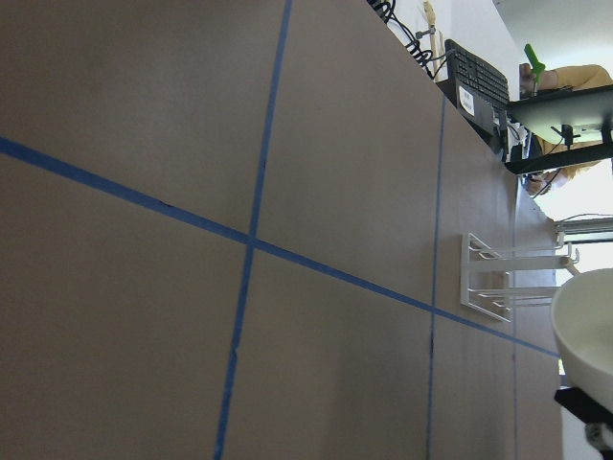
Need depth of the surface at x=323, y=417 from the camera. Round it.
Around 49 cm.

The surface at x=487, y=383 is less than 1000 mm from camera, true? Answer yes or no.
yes

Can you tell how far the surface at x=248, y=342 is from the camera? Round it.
It's roughly 42 cm from the lens.

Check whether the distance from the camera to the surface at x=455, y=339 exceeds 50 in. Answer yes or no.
no

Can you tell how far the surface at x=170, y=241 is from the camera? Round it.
The surface at x=170, y=241 sits about 37 cm away.

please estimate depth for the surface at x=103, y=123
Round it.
Roughly 34 cm from the viewpoint.

